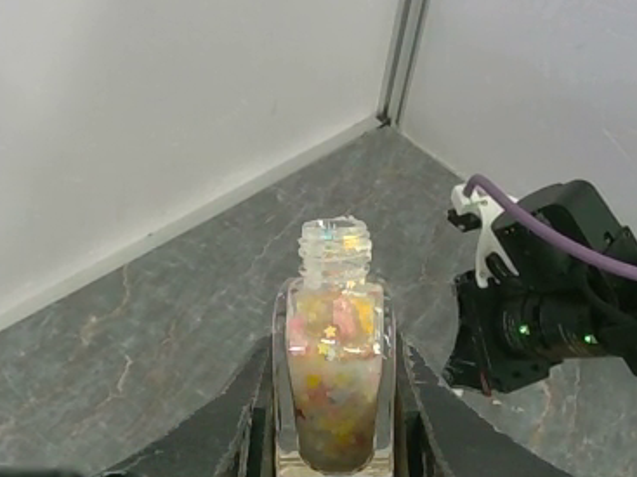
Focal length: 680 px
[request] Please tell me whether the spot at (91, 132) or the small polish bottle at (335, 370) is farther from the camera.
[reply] My answer is the spot at (91, 132).
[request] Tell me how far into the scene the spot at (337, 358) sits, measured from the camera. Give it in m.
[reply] 0.106 m.
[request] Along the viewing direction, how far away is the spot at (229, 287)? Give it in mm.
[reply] I'd say 743 mm.
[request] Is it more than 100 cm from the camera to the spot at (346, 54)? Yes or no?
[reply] no
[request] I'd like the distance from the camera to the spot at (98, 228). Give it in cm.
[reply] Approximately 73.5 cm.
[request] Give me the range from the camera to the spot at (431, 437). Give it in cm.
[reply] Around 9.7 cm.
